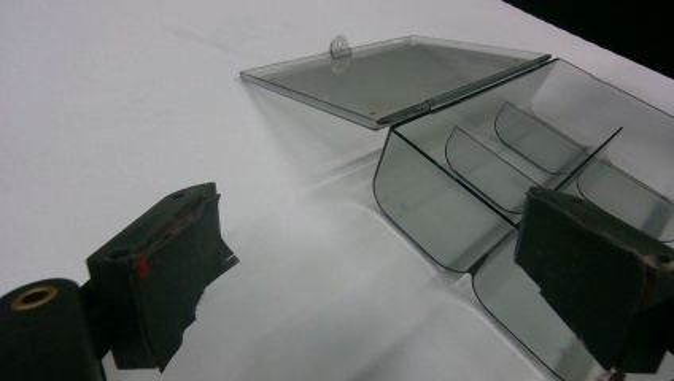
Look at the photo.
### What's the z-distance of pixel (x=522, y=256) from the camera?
Approximately 79 mm.

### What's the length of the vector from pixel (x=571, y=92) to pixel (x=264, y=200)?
227 mm

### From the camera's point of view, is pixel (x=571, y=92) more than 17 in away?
no

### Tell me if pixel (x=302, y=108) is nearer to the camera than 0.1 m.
no

